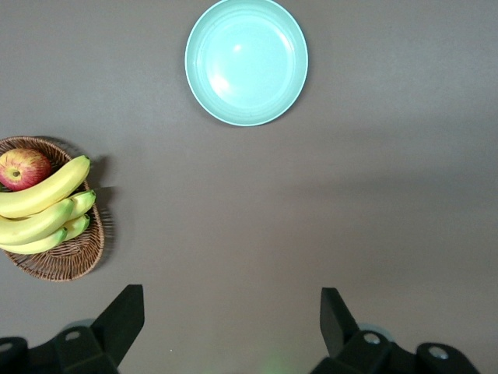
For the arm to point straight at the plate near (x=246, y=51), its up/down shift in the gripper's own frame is 26 cm up.
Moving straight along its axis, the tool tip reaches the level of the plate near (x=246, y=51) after 36 cm.
